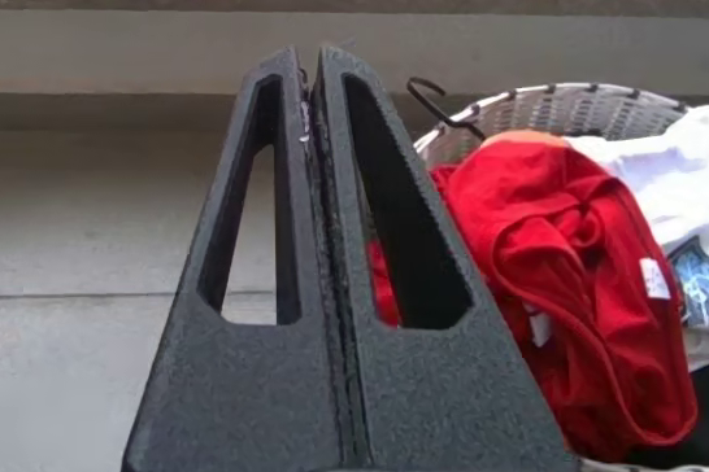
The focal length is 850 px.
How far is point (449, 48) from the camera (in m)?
1.027
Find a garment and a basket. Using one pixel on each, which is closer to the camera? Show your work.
Garment: at (551, 223), depth ≈ 57.8 cm
Basket: at (574, 109), depth ≈ 79.2 cm
Comparison: 57.8 < 79.2
Answer: garment
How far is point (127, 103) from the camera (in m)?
1.081
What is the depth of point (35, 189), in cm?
105.7
